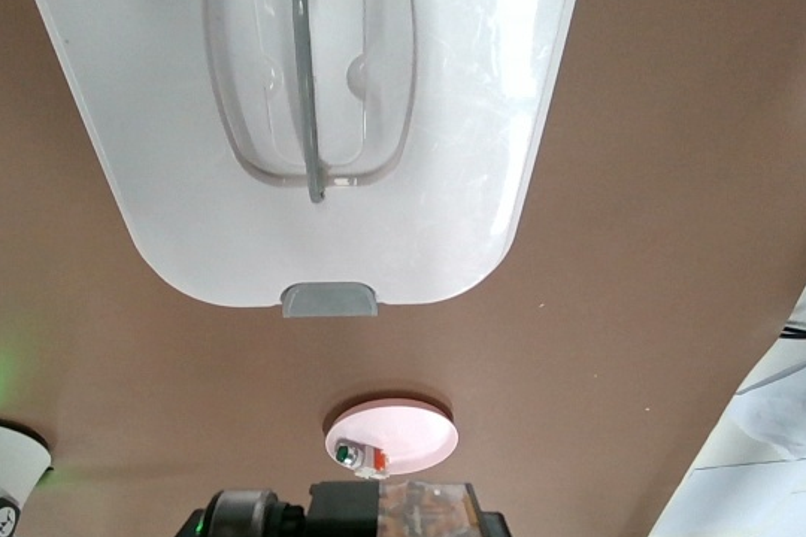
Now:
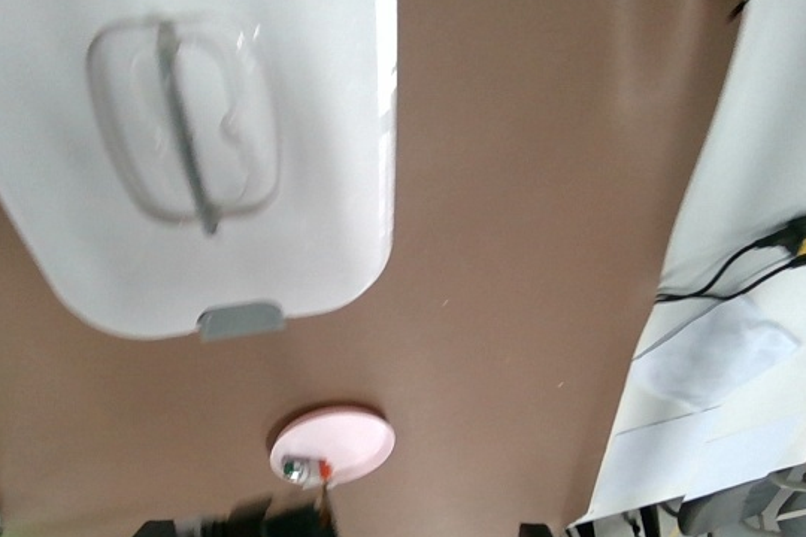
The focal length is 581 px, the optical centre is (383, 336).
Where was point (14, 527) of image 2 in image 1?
[63, 467]
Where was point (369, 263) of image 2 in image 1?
[483, 257]
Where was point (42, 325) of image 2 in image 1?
[114, 272]
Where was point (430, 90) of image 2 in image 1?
[579, 61]
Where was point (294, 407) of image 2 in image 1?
[360, 392]
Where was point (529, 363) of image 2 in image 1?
[619, 382]
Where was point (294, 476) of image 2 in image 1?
[348, 461]
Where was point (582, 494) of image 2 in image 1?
[643, 524]
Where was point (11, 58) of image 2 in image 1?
out of view
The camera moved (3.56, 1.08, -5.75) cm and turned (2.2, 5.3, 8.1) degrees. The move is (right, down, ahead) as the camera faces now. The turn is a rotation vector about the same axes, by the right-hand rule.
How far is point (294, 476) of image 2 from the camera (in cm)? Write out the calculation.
In image 1: (348, 461)
Lens distortion: small
Corrected for the turn = (348, 461) rotated by (-2.2, -5.3, -8.1) degrees = (313, 493)
Disparity in x = 313 − 294 = 19 px
Pixels from centre = 313 − 383 = -70 px
Depth = (focal length × move right − pixels from centre × move ahead) / disparity = (581 × 3.56 − (-70) × (-5.75)) / 19 = (2068.36 − 402.5) / 19 = 1665.86 / 19 = 87.7 cm
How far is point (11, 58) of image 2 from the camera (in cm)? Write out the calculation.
In image 1: out of view, so can't triangulate
Depth by eye ≈ 28.9 cm
